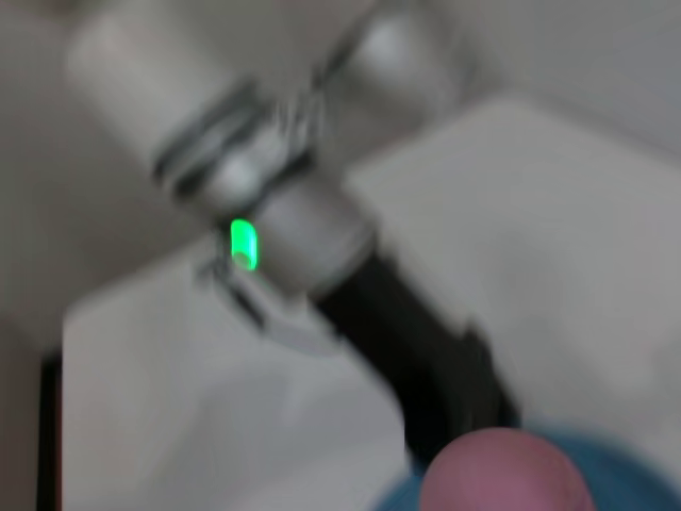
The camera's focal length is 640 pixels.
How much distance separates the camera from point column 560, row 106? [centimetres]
68.2 centimeters

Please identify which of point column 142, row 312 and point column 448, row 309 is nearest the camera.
point column 448, row 309

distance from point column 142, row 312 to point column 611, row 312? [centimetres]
48.5 centimeters

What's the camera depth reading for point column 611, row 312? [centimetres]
48.6 centimeters

